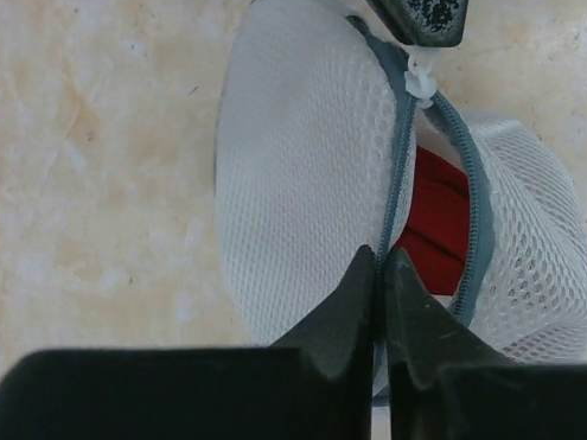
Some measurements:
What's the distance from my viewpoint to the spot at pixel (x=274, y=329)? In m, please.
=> It's 0.214 metres away.
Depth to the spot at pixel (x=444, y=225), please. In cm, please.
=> The camera is 17.7 centimetres from the spot at pixel (x=444, y=225).
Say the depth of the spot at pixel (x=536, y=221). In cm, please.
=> 14.5 centimetres or so.
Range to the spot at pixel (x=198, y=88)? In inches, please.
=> About 13.0 inches from the camera.
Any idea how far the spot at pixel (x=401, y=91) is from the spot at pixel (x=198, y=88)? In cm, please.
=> Straight line: 22.0 centimetres.
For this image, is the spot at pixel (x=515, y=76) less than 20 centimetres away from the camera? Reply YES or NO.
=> NO
